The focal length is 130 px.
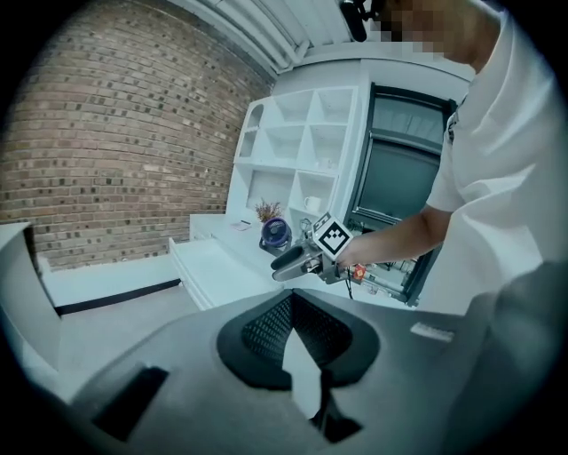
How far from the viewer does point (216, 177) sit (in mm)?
1241

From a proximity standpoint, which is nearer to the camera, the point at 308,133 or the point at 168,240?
the point at 308,133

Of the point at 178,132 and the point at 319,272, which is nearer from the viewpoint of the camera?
the point at 319,272

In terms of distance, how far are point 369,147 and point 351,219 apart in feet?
2.48

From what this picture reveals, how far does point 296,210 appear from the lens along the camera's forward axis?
91.8 centimetres

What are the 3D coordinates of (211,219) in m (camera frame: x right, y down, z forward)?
(-0.638, -0.050, 1.058)

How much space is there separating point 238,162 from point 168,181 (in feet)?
2.13

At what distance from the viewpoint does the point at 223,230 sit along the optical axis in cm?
90.4

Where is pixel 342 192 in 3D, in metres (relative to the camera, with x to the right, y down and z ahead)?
(0.383, -0.229, 0.866)

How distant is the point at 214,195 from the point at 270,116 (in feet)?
3.11

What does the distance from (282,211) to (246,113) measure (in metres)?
1.19

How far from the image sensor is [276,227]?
2.363 ft

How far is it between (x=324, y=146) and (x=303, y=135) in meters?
0.24

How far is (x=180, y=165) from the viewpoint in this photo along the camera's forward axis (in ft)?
2.98

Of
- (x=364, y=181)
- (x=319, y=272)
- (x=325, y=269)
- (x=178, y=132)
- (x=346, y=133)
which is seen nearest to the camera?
(x=325, y=269)

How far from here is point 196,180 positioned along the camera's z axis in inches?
42.50

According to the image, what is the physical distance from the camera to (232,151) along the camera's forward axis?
1.28 meters

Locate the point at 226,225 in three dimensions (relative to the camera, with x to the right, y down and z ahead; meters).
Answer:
(-0.472, -0.004, 1.009)

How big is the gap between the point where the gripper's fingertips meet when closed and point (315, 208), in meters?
0.81

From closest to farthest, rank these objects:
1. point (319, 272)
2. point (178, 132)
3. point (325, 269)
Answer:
1. point (325, 269)
2. point (319, 272)
3. point (178, 132)

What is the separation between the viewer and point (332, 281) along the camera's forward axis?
0.32 metres

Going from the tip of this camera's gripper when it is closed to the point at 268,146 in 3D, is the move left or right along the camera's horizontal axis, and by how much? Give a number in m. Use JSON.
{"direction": "left", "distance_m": 0.172}

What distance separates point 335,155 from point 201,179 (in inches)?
47.41

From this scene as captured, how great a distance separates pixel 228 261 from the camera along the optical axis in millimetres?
741

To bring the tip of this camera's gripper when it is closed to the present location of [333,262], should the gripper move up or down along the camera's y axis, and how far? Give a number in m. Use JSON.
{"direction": "down", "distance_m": 0.029}

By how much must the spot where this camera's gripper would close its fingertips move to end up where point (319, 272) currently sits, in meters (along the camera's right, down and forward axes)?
(0.073, 0.062, 0.206)
